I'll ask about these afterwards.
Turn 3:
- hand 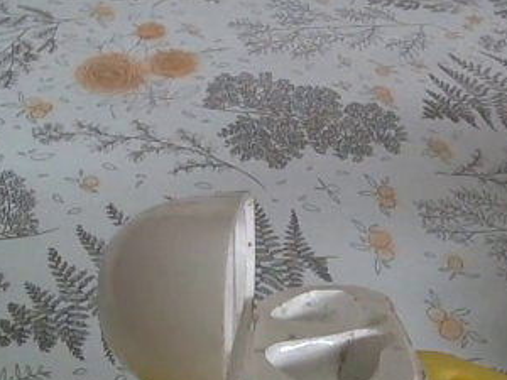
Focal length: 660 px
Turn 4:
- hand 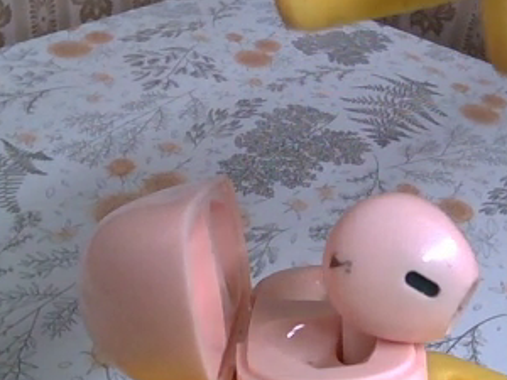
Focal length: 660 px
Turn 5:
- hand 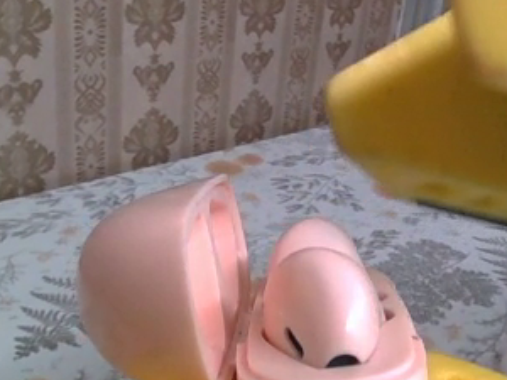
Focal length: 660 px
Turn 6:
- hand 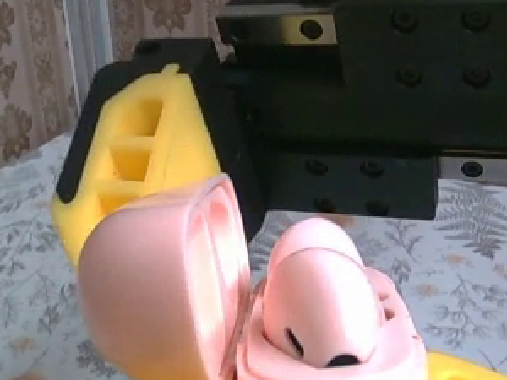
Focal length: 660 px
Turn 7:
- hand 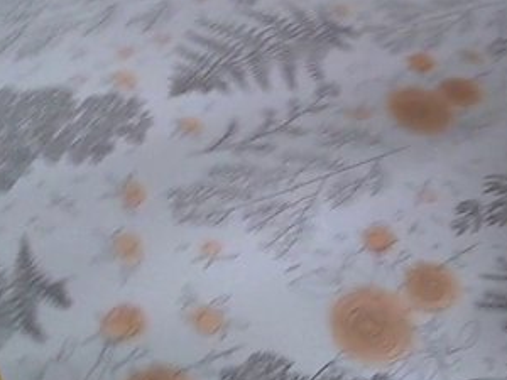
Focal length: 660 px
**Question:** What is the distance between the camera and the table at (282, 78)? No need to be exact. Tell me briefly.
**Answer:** About 18 inches.

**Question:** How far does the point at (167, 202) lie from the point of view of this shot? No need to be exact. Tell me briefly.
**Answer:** Depth: 14 inches.

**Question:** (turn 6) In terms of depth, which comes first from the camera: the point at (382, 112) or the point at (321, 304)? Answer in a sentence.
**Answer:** Pretty sure it's the point at (321, 304).

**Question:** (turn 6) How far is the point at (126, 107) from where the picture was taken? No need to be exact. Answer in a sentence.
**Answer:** I'd say 6 inches.

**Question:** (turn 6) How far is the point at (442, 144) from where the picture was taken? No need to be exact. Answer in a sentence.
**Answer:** It's about 7 inches away.

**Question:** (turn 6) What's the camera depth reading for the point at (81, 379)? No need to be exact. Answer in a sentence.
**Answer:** That's 19 inches.

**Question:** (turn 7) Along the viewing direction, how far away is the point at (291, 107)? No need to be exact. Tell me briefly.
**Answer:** Around 17 inches.

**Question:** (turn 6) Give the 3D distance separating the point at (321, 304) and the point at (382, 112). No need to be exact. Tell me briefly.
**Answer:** Just about 4 inches.

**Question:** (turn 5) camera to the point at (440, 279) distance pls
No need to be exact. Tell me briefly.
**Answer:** 22 inches, roughly.

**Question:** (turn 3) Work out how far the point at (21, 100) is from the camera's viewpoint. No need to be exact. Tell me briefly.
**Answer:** Approximately 16 inches.

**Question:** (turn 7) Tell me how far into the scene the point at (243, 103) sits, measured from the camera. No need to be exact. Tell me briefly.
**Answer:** Close to 17 inches.

